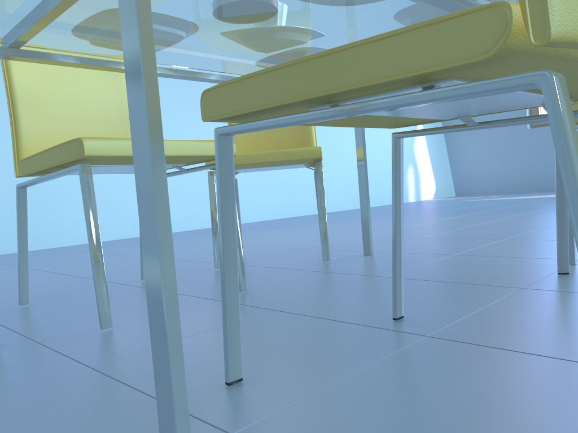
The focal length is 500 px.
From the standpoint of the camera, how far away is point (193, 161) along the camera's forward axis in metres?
1.26

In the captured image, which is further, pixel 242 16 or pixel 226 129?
pixel 242 16

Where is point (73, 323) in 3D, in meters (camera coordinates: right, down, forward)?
(-0.46, 0.23, 1.06)

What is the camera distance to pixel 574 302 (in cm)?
91

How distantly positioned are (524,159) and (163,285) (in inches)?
235

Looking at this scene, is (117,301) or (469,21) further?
(117,301)

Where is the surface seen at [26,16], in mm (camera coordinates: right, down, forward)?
(-447, -342, 852)

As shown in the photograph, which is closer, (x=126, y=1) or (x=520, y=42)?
(x=520, y=42)

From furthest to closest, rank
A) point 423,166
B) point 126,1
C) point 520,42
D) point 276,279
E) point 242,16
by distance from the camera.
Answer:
point 423,166 > point 276,279 > point 242,16 > point 126,1 > point 520,42

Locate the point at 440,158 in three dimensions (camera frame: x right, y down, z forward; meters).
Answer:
(1.88, -0.72, 6.19)

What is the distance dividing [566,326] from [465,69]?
1.84 feet

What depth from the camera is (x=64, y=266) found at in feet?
6.94

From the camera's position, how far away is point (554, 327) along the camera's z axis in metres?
0.78

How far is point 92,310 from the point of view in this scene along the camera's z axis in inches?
46.2

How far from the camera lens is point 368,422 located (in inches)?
20.3

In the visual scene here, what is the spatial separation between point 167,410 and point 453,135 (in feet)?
20.7

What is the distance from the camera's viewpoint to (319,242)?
7.43ft

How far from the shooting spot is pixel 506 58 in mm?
374

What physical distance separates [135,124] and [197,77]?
0.82 m

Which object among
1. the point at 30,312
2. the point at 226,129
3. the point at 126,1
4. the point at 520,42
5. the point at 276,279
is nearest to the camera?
the point at 520,42

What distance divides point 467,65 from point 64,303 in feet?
3.99

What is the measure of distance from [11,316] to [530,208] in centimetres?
308

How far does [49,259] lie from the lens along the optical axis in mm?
2475
